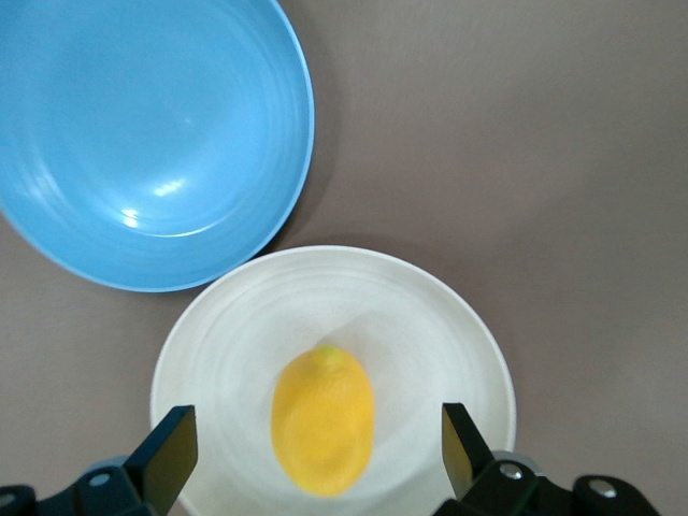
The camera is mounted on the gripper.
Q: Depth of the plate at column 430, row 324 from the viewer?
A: 26.2 centimeters
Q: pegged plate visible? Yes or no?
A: No
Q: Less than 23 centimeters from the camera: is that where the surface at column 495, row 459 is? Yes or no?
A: Yes
